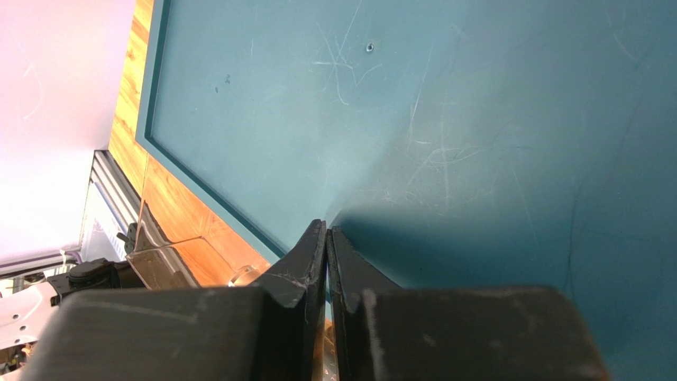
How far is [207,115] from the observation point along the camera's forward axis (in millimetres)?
202

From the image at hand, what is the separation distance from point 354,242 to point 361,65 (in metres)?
0.07

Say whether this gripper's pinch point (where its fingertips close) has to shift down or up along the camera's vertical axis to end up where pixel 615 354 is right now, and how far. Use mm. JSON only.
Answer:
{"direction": "down", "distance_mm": 31}

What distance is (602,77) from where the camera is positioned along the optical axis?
9.2cm

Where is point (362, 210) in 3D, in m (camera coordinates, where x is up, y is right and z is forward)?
(-0.009, 0.012, 0.145)

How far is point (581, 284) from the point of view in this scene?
10.1 cm

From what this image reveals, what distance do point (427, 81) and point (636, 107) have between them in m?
0.06

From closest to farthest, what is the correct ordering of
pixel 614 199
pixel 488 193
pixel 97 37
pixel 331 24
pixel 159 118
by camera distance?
pixel 614 199 → pixel 488 193 → pixel 331 24 → pixel 159 118 → pixel 97 37

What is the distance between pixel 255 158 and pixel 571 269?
0.14 meters

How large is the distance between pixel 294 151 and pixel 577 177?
0.370ft

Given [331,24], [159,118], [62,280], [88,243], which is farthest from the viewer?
[88,243]

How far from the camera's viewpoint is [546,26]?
9.8 cm

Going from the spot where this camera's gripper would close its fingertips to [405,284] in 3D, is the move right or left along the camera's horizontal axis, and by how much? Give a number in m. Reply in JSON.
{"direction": "right", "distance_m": 0.030}

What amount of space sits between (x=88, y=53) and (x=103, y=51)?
0.90 inches

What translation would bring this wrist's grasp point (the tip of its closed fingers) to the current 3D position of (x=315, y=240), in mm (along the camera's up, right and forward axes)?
(0, -5, -36)

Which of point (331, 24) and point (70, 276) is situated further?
point (70, 276)

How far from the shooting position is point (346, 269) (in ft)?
0.29

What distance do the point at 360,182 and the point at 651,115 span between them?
0.09m

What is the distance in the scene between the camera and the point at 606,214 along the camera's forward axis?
9.5 cm

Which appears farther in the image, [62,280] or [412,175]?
[62,280]

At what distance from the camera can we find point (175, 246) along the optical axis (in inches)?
21.49

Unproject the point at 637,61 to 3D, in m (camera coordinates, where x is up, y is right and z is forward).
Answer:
(0.033, 0.079, 0.088)

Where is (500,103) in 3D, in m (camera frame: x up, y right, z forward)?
(0.027, 0.053, 0.108)

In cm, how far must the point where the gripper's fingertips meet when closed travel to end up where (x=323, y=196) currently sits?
1.6

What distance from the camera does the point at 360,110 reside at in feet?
0.46

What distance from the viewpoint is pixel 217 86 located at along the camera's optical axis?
192mm
